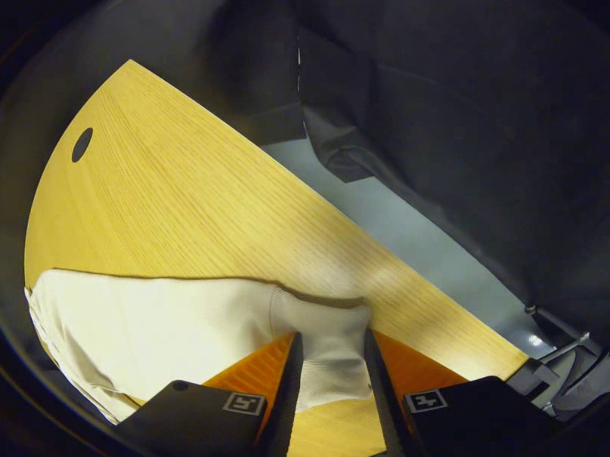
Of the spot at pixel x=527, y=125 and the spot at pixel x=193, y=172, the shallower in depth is the spot at pixel x=193, y=172.
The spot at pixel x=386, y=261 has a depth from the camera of 5 inches.
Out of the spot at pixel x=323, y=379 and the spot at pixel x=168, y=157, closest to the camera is the spot at pixel x=323, y=379.
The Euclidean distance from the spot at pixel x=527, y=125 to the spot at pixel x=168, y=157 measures 18 inches.
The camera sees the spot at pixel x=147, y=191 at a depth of 7 inches.
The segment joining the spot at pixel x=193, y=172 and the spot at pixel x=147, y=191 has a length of 2 inches.
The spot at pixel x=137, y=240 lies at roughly 6 inches from the camera.
